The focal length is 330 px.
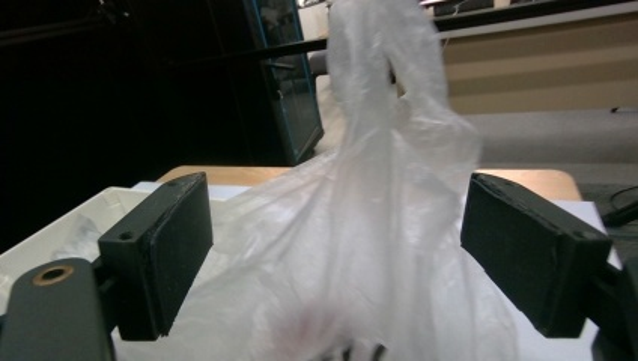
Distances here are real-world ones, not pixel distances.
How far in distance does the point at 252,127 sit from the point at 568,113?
1.910m

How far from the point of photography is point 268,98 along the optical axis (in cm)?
160.8

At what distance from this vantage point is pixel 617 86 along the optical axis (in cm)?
123.0

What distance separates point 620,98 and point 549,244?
1.663 m

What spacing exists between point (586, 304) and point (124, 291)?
98mm

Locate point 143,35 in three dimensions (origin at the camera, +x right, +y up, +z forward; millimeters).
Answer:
(-696, 585, 1297)

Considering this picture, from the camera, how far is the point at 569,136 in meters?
1.782

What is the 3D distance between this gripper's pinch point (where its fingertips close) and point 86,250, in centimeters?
51.4

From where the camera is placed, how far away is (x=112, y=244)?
0.067m

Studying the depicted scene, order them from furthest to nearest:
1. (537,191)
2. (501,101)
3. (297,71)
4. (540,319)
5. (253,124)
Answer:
(297,71), (253,124), (501,101), (537,191), (540,319)

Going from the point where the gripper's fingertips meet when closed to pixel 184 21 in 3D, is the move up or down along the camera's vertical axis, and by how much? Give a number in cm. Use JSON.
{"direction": "up", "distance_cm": 66.8}

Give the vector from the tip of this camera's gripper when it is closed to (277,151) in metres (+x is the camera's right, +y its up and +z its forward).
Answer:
(-0.222, 0.169, 1.631)

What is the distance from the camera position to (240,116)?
1.596 metres

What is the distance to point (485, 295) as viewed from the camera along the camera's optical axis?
0.946 ft

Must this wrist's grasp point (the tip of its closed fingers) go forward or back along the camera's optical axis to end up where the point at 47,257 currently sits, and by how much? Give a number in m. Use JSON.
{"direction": "forward", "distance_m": 0.336}

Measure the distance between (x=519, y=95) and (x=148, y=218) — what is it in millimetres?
1618

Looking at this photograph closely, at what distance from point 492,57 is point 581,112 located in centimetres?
110.4

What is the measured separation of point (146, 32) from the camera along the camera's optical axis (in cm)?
129.9

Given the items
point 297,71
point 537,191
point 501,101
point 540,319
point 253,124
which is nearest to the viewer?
point 540,319

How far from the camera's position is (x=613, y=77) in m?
1.218

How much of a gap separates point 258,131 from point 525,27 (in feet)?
4.002

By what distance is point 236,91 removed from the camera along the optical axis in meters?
1.554

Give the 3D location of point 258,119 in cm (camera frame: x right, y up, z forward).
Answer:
(-29.8, 31.0, 164.0)

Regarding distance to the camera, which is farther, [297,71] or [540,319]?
[297,71]

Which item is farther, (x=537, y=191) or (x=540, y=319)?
(x=537, y=191)

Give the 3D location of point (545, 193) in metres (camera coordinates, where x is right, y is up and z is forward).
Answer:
(0.312, -0.016, 0.444)
